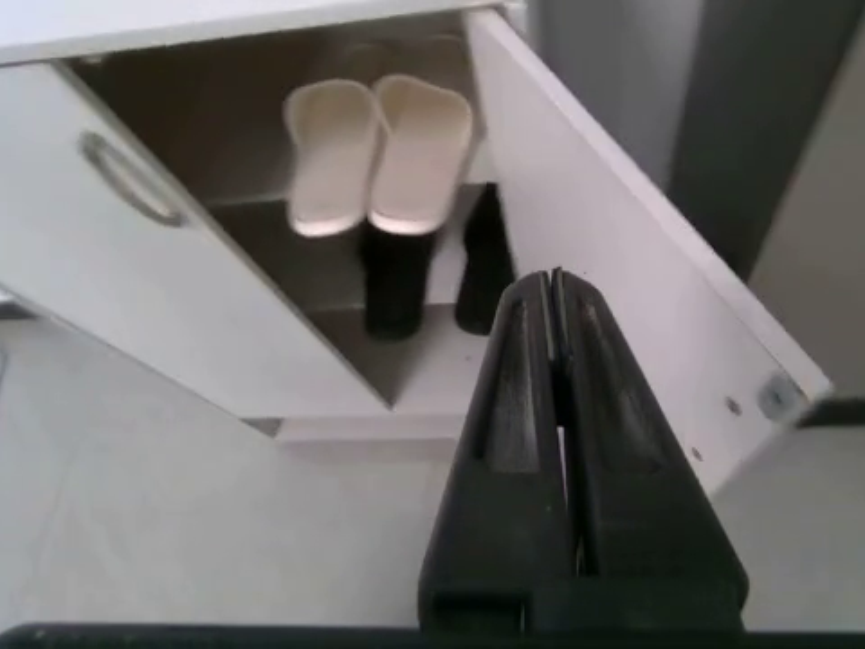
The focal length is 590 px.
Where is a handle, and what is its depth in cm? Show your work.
Pixel: (105, 159)
Edge pixels: (81, 136), (172, 226)
Size in pixels = √((172 − 81)² + (226 − 136)²) = 128 px
Actual size ≈ 9.5 cm
Distance = focal length × actual size ÷ size in pixels = 590 × 9.5 ÷ 128 = 43.8 cm
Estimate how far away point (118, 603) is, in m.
1.043
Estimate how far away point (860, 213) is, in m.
0.509
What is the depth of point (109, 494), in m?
1.122
